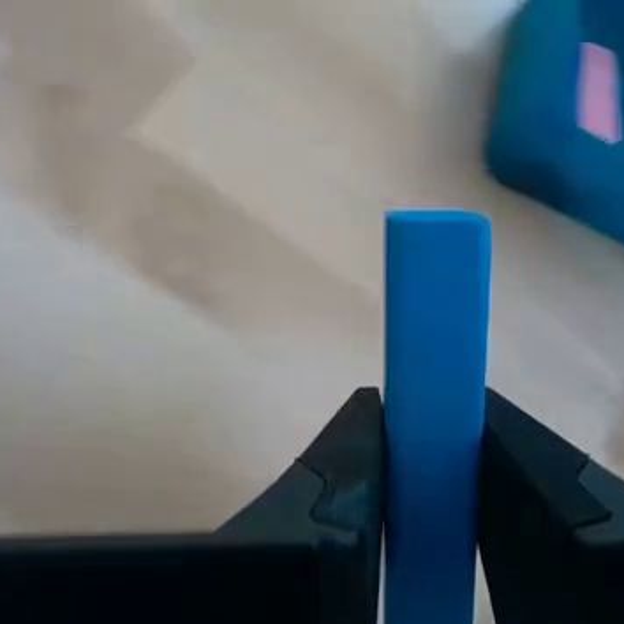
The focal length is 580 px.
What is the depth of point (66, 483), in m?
0.20
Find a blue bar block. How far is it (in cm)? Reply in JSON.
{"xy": [434, 318], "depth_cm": 8.2}
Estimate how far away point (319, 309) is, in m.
0.24
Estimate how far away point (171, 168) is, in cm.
22.8
